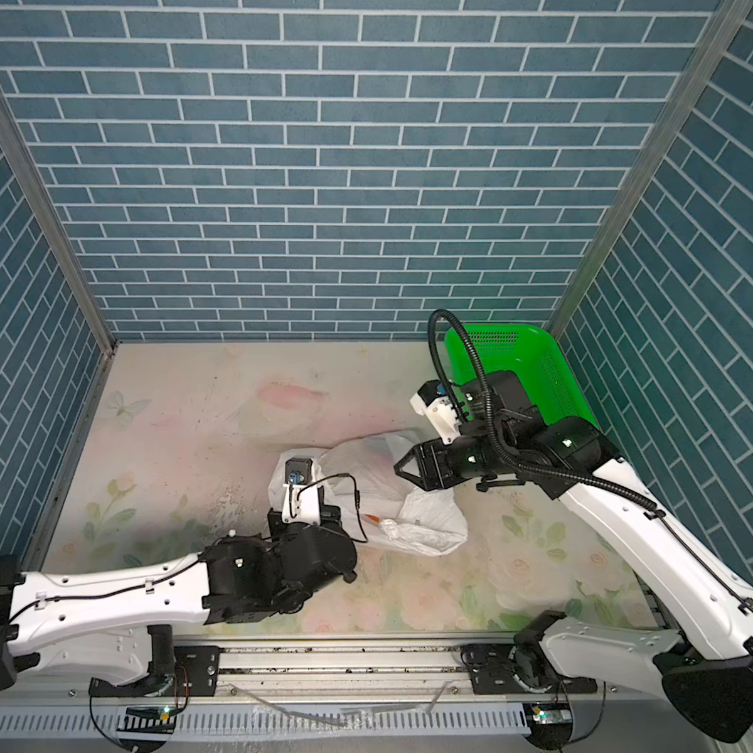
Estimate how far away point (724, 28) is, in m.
0.730
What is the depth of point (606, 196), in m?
0.966
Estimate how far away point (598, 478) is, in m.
0.464
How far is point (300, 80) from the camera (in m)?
0.795
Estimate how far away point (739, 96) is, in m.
0.729
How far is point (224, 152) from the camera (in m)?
0.895
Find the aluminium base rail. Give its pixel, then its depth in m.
(273, 699), 0.732 m
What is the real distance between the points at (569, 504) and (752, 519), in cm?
45.7
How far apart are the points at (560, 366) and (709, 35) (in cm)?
62.5
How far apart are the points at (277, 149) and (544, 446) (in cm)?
72.7
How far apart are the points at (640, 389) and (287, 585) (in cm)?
84.1
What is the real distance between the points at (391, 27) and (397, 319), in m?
0.636
